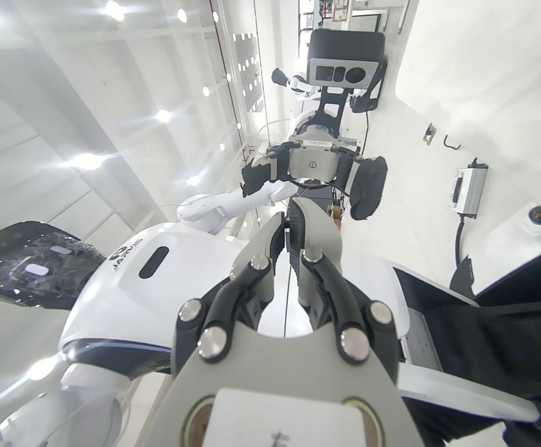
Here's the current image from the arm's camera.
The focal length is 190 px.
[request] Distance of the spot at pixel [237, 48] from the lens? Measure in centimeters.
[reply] 635.5
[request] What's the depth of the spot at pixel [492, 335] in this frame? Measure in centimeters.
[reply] 43.9
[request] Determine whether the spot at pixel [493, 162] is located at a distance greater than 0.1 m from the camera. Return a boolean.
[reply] true
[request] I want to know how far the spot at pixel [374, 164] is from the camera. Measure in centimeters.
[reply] 17.2
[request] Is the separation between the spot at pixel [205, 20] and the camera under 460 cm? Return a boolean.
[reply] false
